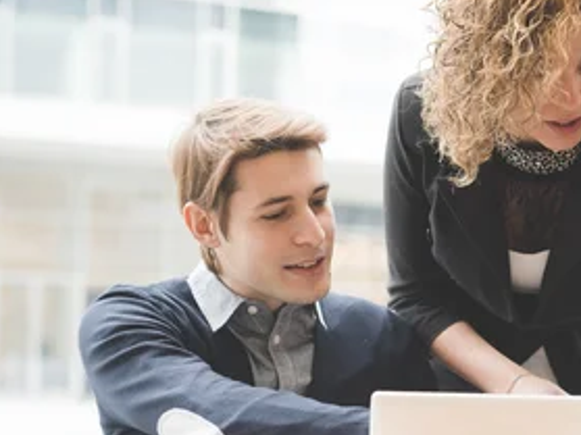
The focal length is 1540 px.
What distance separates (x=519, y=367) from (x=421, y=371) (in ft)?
0.69

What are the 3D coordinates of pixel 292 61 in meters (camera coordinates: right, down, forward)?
(0.01, -0.70, 6.92)

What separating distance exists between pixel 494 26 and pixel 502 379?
476mm

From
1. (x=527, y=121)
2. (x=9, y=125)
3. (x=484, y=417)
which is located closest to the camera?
(x=484, y=417)

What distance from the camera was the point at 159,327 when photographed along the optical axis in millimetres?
2097

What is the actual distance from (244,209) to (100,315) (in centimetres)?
25

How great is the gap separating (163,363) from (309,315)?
309mm

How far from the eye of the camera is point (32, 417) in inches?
250

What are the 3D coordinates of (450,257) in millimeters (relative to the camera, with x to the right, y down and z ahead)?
(233, 58, 2240)

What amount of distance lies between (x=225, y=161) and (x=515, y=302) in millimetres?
472

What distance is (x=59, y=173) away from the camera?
21.4ft

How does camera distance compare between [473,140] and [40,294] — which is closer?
[473,140]

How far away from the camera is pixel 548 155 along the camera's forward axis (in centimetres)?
217

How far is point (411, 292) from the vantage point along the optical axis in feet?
7.53

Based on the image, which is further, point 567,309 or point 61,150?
point 61,150

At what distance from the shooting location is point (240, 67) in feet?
22.2

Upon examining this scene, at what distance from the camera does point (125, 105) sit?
254 inches

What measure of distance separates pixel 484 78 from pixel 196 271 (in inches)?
21.1

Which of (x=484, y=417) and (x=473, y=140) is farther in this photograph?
(x=473, y=140)

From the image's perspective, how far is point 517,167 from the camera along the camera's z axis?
2.18 metres

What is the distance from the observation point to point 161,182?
22.4 feet

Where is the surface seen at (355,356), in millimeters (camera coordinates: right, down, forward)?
(92, 200, 2213)

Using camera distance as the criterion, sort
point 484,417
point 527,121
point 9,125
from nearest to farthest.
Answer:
1. point 484,417
2. point 527,121
3. point 9,125
